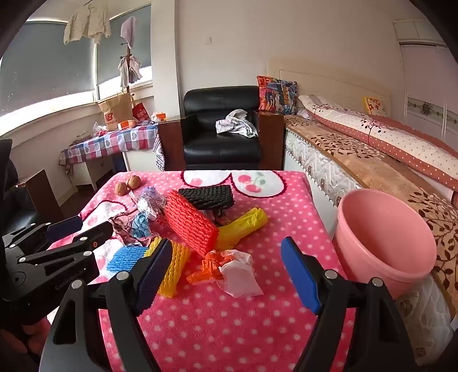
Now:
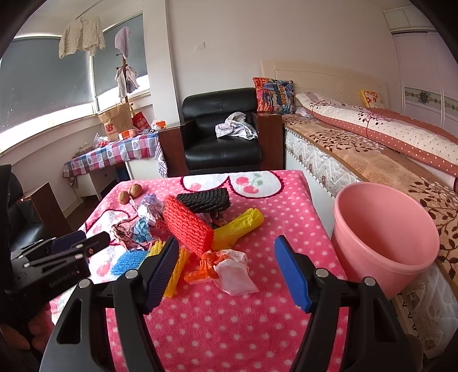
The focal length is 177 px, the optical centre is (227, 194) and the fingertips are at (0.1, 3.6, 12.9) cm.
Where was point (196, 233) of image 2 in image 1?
[200, 231]
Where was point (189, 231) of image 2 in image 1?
[193, 229]
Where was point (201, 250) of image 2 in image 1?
[204, 250]
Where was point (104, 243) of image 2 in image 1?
[107, 235]
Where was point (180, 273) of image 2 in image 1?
[180, 272]
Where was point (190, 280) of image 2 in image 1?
[193, 280]
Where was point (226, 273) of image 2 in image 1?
[232, 275]
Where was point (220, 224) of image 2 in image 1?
[222, 223]
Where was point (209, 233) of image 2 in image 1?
[214, 232]
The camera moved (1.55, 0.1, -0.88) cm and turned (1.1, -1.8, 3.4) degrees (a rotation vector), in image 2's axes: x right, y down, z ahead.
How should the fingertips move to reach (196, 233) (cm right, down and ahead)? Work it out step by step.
Match in image 1: (200, 231)
Lens distortion: small
Corrected for the turn = (200, 231) rotated by (-1.1, 1.8, -3.4) degrees = (208, 236)
Disparity in x = 208 - 196 = 12 px
Pixels from centre = 208 - 227 = -19 px
Depth = (focal length * move right - pixels from centre * move ahead) / disparity = (177 * 1.55 - (-19) * (-0.88)) / 12 = (274.35 - 16.72) / 12 = 257.63 / 12 = 21.5 cm
Right of the camera ≈ -3.9 cm
Down from the camera ≈ 4.8 cm
Offset = (right, down, depth) - fingertips = (-3.9, 4.8, 21.5) - (0.1, 3.6, 12.9) = (-4.0, 1.2, 8.6) cm
Would the fingertips close on that exact spot? no
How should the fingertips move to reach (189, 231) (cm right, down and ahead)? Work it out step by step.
Match in image 1: (193, 229)
Lens distortion: small
Corrected for the turn = (193, 229) rotated by (-1.1, 1.8, -3.4) degrees = (201, 234)
Disparity in x = 201 - 189 = 12 px
Pixels from centre = 201 - 227 = -26 px
Depth = (focal length * move right - pixels from centre * move ahead) / disparity = (177 * 1.55 - (-26) * (-0.88)) / 12 = (274.35 - 22.88) / 12 = 251.47 / 12 = 21.0 cm
Right of the camera ≈ -4.6 cm
Down from the camera ≈ 4.6 cm
Offset = (right, down, depth) - fingertips = (-4.6, 4.6, 21.0) - (0.1, 3.6, 12.9) = (-4.7, 1.0, 8.1) cm
Would the fingertips close on that exact spot? no
